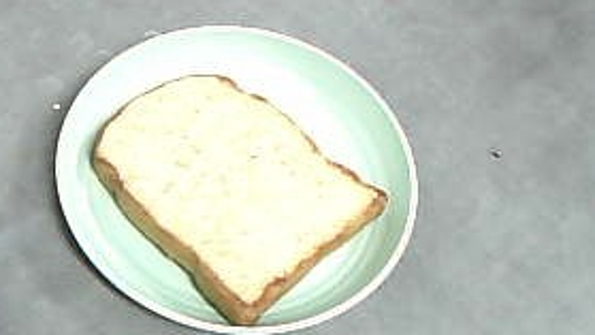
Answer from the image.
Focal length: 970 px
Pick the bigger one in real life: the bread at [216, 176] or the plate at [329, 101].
The plate
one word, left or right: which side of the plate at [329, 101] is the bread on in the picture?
Left
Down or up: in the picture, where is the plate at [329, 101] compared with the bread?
Up
